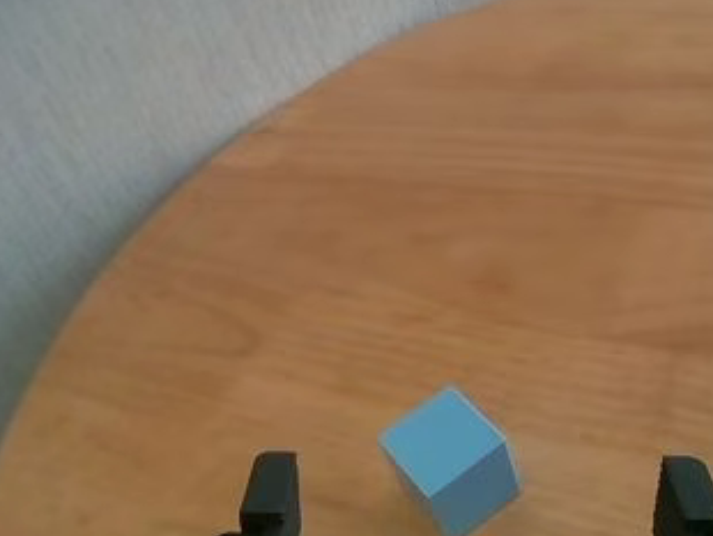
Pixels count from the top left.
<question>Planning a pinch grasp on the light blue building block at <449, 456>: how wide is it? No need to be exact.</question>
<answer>3 cm</answer>
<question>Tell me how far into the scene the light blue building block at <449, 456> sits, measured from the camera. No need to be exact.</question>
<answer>28 cm</answer>
